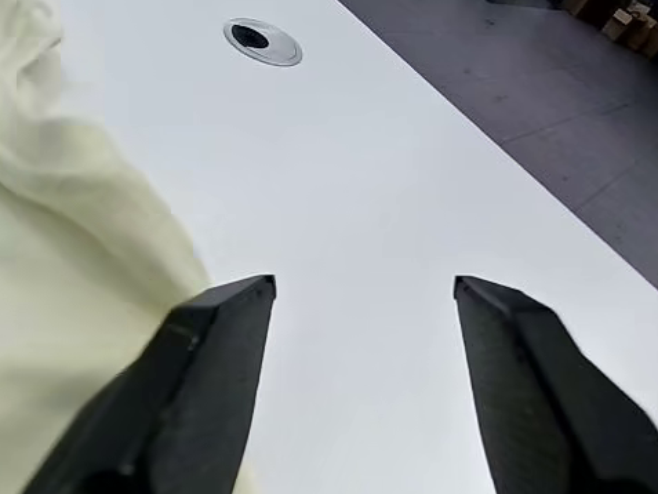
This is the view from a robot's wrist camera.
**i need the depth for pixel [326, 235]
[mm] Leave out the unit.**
233

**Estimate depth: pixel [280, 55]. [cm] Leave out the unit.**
34.8

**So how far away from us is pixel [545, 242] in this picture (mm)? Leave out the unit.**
297

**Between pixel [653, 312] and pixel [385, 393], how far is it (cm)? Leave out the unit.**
23.3

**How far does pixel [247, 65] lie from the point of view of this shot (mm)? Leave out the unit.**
322

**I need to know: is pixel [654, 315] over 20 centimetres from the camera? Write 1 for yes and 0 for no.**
1

